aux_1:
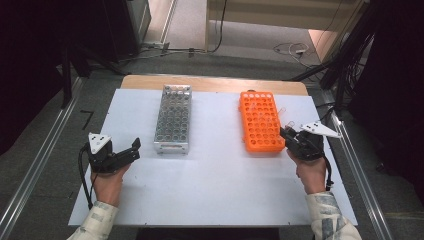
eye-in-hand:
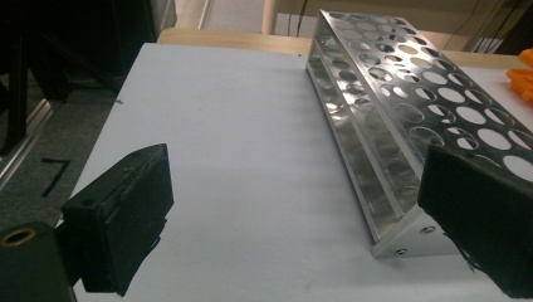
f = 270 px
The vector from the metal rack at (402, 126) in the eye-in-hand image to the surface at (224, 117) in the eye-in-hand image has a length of 158mm.
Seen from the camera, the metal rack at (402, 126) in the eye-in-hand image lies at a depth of 165mm.
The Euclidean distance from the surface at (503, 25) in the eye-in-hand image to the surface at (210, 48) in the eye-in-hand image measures 1796mm.
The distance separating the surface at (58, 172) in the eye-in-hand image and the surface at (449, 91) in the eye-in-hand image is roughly 1190mm.
